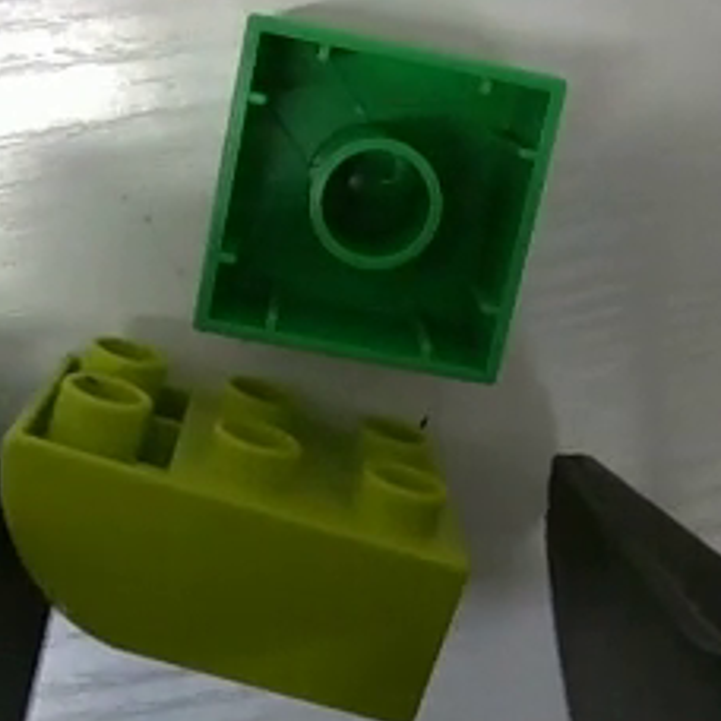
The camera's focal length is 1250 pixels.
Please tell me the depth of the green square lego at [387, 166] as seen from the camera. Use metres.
Depth: 0.128 metres.

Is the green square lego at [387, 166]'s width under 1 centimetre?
no

